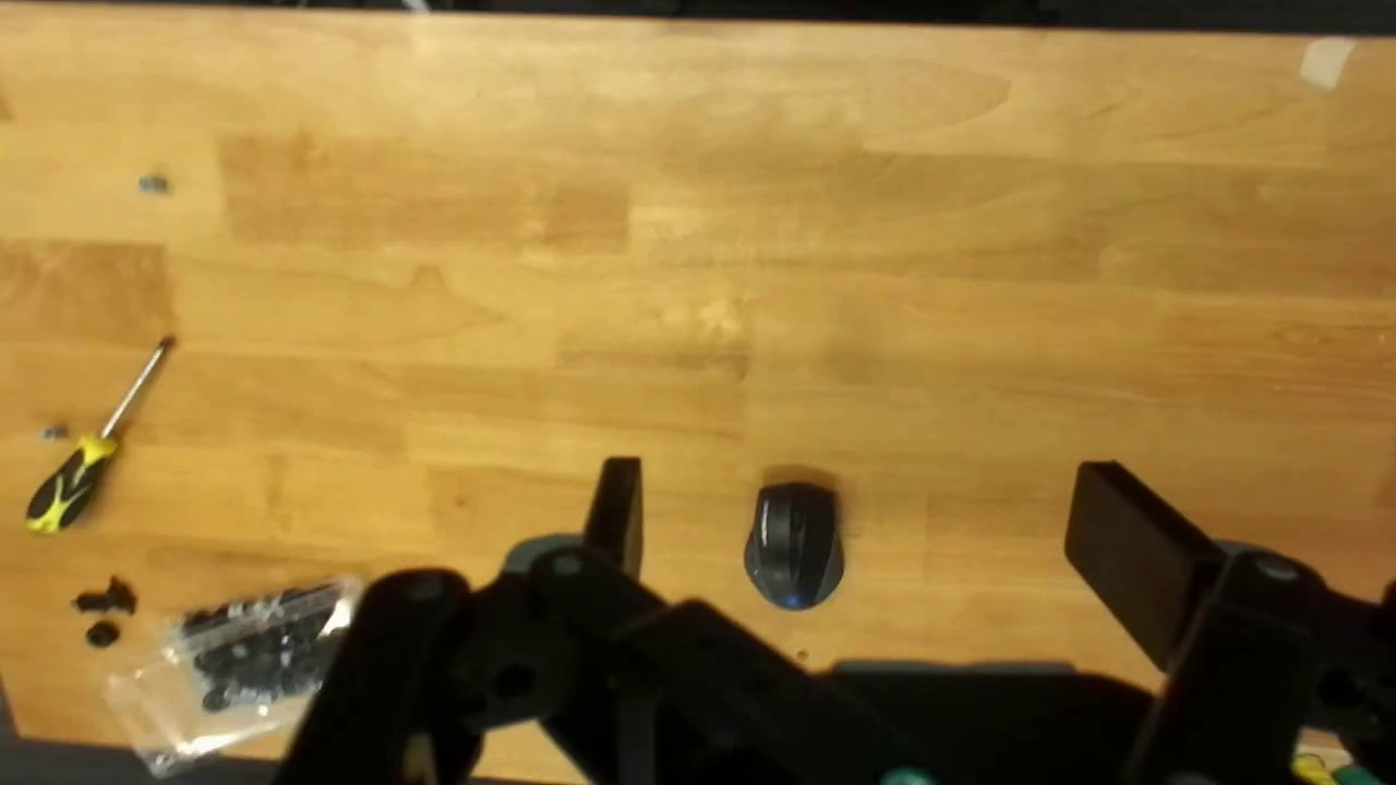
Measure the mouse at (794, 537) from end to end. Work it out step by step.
Actual size ≈ 8.9 cm
Endpoints: (794, 482), (794, 610)
Apparent size = 610 − 482 = 128 px
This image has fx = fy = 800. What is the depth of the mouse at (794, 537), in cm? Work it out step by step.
Distance from the camera = focal length × actual size ÷ apparent size = 800 × 8.9 ÷ 128 = 55.6 cm
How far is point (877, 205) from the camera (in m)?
0.497
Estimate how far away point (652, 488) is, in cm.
57.5
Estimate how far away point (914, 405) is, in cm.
53.7
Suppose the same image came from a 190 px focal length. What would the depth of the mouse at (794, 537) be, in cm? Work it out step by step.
Distance from the camera = focal length × actual size ÷ apparent size = 190 × 8.9 ÷ 128 = 13.2 cm
